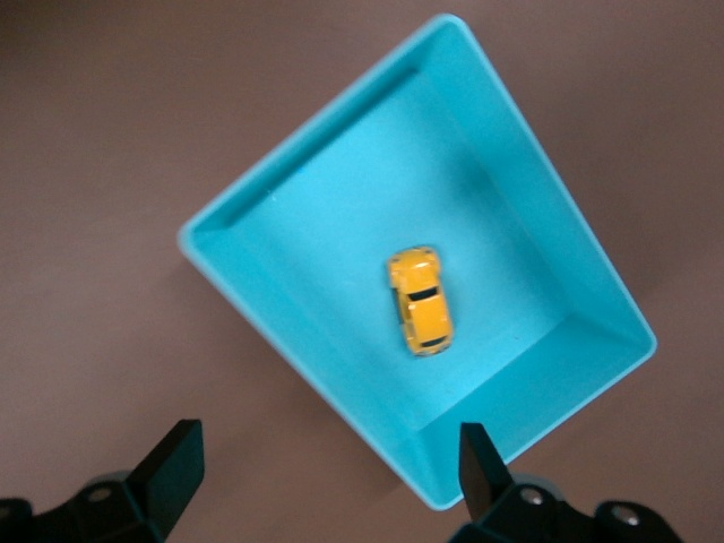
**Can you see whether the bin at (284, 328) or the spot at (163, 322) is farther from the camera?**
The spot at (163, 322)

**Which one is closer up, the spot at (405, 57) or the spot at (379, 248)?**
The spot at (405, 57)

**I'm checking: the spot at (32, 471) further than 30 cm from the camera?**
Yep

**What's the z-distance of the spot at (591, 341) from the camera?**
42.1 cm

**between the spot at (234, 276) and the spot at (390, 240) which is further from camera**
The spot at (390, 240)

**Straight-line distance, the bin at (284, 328) to the spot at (591, 341)?**
29.2 cm

**What's the straight distance from the spot at (32, 471) over to the spot at (405, 57)?**
51.0 cm

